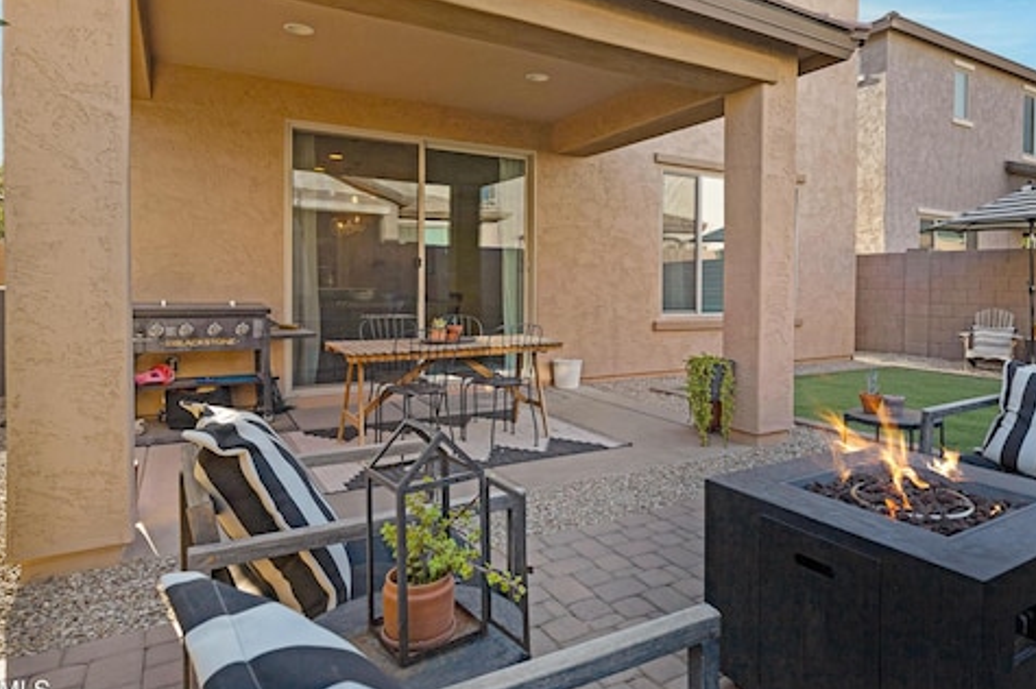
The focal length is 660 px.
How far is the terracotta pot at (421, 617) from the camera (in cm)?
157.7
